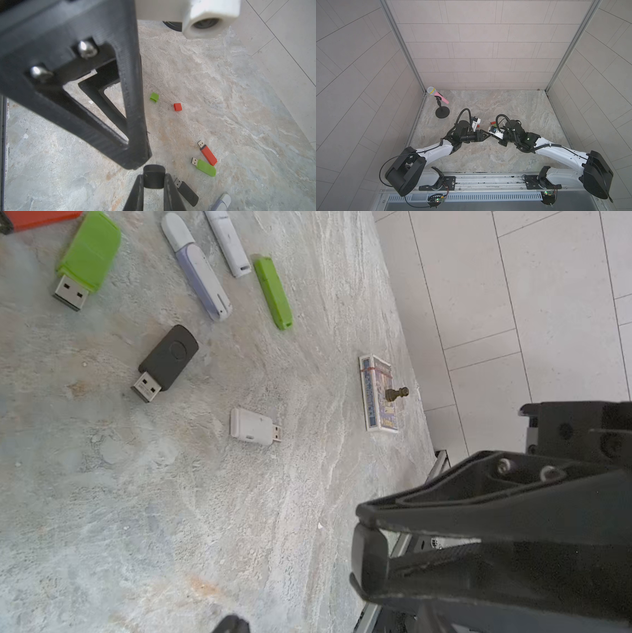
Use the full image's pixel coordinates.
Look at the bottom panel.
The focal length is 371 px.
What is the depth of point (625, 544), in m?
0.115
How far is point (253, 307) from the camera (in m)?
0.294
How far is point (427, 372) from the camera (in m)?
0.671
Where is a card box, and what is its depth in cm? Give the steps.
Location: (378, 393)
Edge pixels: (373, 355), (382, 430)
Apparent size = sqrt((382 - 373)^2 + (430 - 355)^2) = 76 px
Actual size ≈ 8.4 cm
Depth = focal length * actual size / apparent size = 371 * 8.4 / 76 = 41.0 cm
